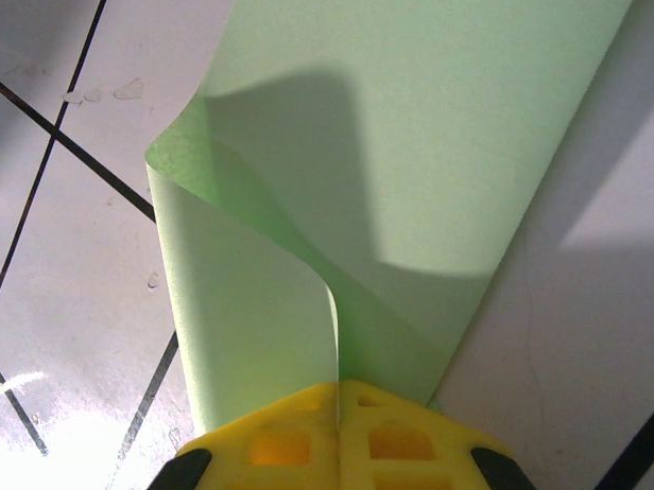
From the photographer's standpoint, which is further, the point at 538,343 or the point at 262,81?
the point at 262,81

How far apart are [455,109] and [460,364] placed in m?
0.05

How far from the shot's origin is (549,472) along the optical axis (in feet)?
0.24

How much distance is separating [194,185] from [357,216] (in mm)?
53

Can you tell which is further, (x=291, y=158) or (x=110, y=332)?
(x=110, y=332)

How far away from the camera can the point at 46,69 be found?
6.73 inches

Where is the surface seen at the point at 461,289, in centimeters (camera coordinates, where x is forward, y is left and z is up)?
(8.4, -2.7, -0.9)

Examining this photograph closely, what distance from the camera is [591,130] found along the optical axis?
0.248ft

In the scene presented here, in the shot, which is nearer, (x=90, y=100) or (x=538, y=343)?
(x=538, y=343)

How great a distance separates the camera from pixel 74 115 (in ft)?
0.52

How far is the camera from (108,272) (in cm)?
14.1

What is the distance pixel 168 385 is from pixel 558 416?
10.2 cm

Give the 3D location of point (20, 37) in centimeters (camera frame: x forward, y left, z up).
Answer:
(18.3, 13.3, 9.0)

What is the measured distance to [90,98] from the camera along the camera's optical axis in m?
0.15

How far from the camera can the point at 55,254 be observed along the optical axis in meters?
0.16

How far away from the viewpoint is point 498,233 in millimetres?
82

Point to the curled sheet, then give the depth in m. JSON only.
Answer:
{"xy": [413, 130], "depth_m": 0.092}
